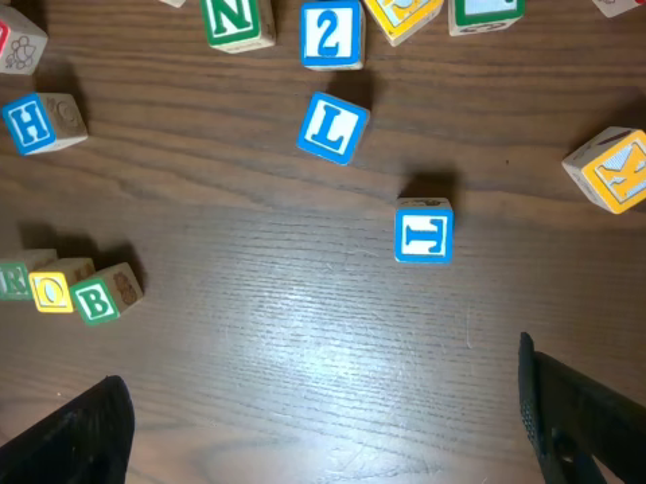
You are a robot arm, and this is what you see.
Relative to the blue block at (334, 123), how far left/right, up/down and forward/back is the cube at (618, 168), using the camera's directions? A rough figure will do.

right: 0.13 meters; down: 0.03 meters; back: 0.02 meters

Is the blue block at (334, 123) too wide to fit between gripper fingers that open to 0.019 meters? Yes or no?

yes

